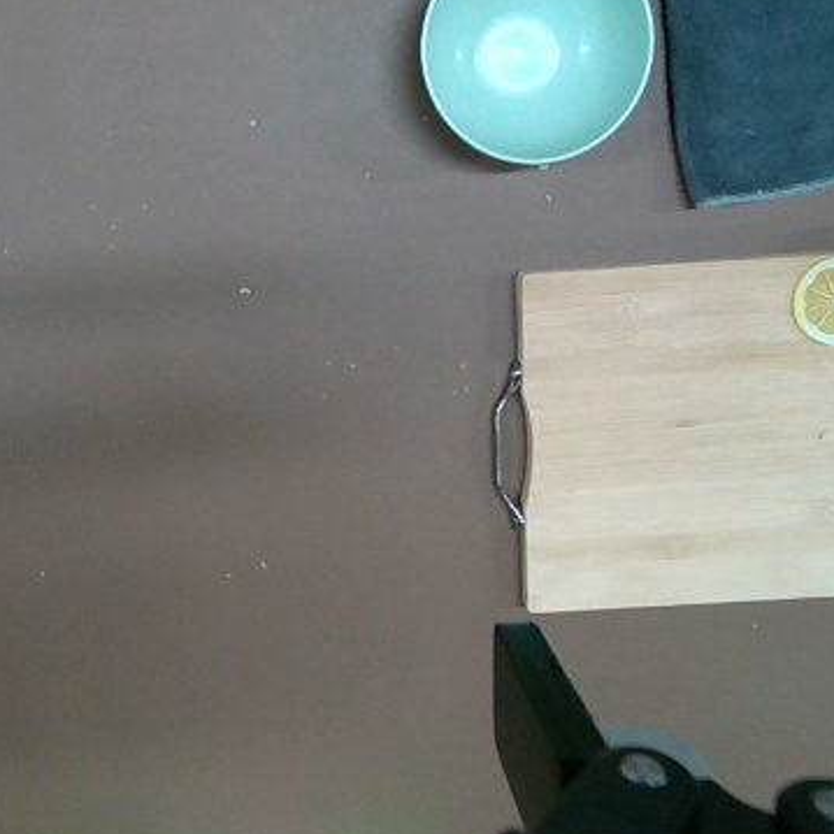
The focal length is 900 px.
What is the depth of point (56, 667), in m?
0.644
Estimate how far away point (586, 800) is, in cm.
9.9
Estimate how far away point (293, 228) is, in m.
0.585
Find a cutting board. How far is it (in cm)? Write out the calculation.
Location: (707, 447)
Endpoints: (765, 258), (783, 597)
Span in pixels = sqrt((783 - 765)^2 + (597 - 258)^2) = 339 px
Actual span ≈ 23.7 cm
Distance = focal length * actual span / span in pixels = 900 * 23.7 / 339 = 62.9 cm
